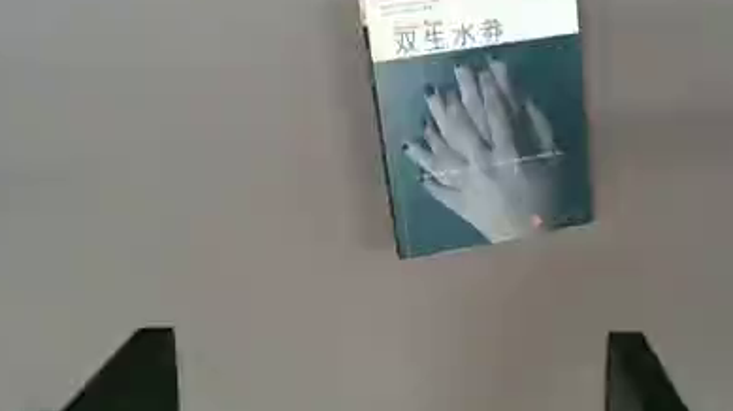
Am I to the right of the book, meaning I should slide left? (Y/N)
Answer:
N
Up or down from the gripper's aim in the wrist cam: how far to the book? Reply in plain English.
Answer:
Offset is 0.2 cm up.
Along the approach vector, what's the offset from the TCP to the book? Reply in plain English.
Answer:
Estimated 42.0 cm.
